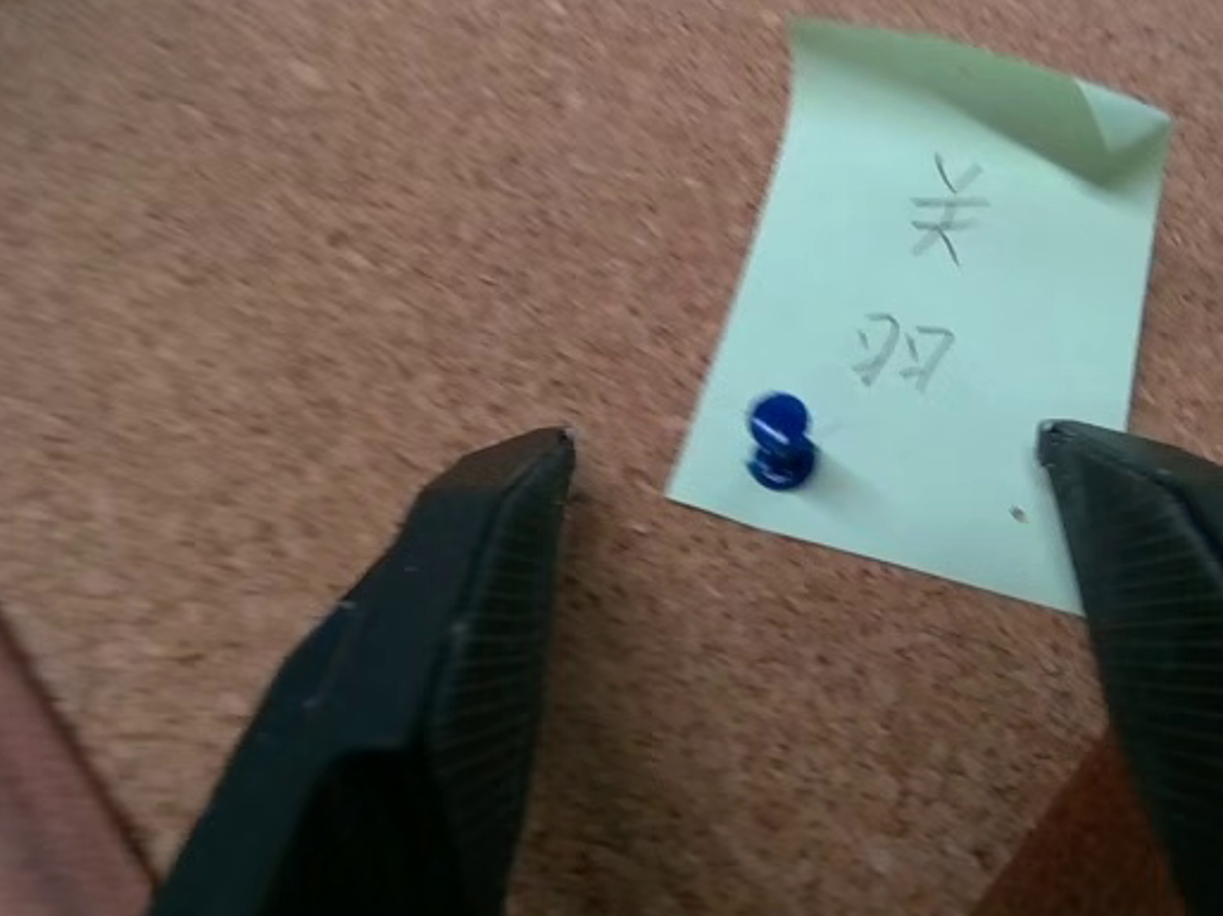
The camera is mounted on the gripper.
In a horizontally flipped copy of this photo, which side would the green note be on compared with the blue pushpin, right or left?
left
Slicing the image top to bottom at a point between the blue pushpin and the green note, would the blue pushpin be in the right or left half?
left
